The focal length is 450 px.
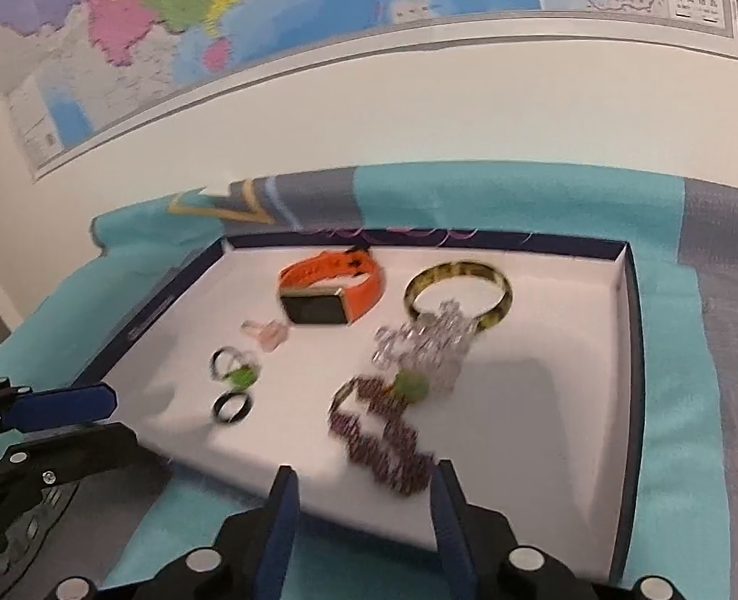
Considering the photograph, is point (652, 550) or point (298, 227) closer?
point (652, 550)

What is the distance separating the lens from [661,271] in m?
0.229

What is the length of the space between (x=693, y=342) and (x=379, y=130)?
273 millimetres

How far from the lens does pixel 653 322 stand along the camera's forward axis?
20.3cm

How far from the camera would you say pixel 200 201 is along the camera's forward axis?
0.444m

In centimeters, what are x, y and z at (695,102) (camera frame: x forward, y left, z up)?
(21.9, -21.8, 14.4)

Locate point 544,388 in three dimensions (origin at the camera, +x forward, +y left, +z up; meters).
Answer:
(0.189, -0.081, -0.038)

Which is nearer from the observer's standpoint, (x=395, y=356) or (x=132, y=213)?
(x=395, y=356)

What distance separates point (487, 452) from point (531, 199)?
199 millimetres

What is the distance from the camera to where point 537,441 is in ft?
0.550

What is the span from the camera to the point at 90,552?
6.49 inches

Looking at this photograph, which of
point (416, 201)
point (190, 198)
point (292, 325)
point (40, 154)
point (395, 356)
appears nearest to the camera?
point (395, 356)

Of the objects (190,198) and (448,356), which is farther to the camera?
(190,198)

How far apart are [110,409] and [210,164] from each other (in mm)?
319

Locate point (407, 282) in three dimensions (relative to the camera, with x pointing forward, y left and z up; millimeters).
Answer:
(275, -24, 11)

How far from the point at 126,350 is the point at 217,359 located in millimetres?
72

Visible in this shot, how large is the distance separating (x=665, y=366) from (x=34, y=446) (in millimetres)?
272

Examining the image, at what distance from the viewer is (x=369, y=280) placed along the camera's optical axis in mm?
260

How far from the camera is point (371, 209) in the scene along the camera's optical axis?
36.2 centimetres

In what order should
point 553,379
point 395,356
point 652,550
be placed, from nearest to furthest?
point 652,550
point 553,379
point 395,356

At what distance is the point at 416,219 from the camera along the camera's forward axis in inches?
13.72

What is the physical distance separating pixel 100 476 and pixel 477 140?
1.115 feet

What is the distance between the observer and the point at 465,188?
32.0 centimetres
